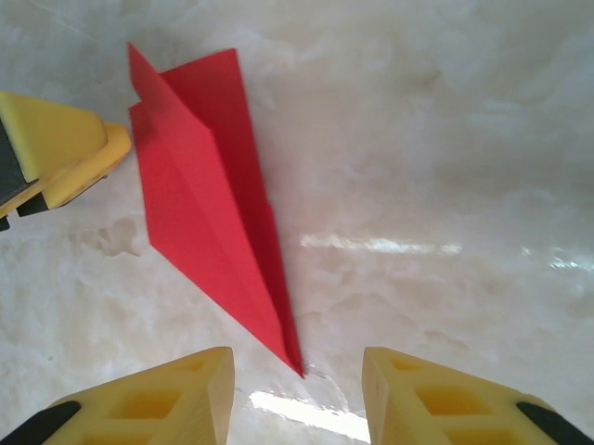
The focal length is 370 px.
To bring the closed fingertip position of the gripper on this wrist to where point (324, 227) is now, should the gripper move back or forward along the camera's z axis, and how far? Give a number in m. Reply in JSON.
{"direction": "forward", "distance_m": 0.094}

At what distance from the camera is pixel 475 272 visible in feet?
0.519

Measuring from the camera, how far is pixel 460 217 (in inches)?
6.33

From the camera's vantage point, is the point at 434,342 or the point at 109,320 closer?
the point at 434,342

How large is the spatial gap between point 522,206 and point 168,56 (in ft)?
0.720

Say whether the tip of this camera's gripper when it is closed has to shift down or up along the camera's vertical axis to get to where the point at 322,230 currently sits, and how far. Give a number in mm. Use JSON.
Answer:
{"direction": "up", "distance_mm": 33}

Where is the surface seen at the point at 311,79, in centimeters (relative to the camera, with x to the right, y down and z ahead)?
(0.7, -7.7, 19.1)

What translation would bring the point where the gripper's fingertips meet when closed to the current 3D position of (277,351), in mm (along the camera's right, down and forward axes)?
(-12, 33, 105)

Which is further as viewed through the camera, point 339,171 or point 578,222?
point 339,171

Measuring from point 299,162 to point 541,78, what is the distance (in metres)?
0.113

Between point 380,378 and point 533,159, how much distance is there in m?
0.124

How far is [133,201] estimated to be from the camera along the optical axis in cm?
24.5

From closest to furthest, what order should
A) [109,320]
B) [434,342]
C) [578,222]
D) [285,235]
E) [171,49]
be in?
[578,222] < [434,342] < [285,235] < [171,49] < [109,320]

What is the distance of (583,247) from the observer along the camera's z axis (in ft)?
0.466

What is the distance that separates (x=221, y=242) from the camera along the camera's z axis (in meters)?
0.210

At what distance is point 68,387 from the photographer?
0.275m

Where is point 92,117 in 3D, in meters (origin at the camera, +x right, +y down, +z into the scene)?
(-0.079, -0.042, 0.139)

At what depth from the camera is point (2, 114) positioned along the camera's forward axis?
0.386 feet

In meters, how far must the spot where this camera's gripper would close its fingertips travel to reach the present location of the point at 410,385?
0.032

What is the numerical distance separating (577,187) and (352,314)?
11.0 centimetres

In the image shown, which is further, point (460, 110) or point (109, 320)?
point (109, 320)

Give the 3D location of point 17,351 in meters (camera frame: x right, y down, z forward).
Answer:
(-0.236, 0.106, 0.304)

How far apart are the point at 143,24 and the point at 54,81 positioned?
0.098 m

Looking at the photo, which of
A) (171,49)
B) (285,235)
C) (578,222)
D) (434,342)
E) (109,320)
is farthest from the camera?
(109,320)

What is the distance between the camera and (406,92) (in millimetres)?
171

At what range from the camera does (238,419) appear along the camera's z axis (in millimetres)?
209

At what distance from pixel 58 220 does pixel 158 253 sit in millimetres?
106
